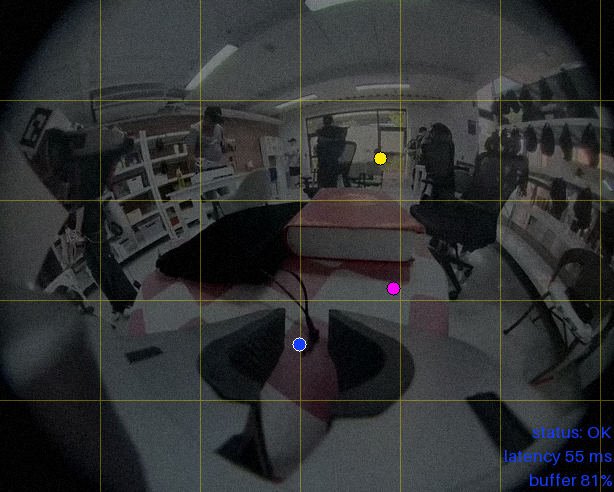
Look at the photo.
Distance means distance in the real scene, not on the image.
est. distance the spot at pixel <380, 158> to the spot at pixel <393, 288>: 315.6 cm.
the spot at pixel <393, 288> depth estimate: 13.5 cm.
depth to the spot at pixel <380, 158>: 244.9 cm.
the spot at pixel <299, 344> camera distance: 9.9 cm.
